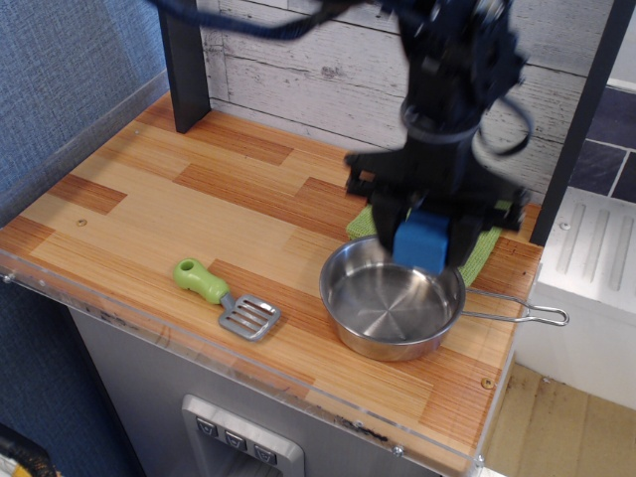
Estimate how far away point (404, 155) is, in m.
0.349
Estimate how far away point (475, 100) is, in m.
0.278
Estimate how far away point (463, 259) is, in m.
0.362
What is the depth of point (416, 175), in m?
0.327
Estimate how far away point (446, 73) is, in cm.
26.9
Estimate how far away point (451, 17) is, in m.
0.225
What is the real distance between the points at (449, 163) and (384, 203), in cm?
5.1
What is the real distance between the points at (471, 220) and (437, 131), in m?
0.065
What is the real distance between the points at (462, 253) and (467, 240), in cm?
1.4
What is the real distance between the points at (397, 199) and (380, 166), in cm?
2.3
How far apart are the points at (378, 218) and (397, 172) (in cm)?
3.3
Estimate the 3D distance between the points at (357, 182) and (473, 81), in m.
0.111
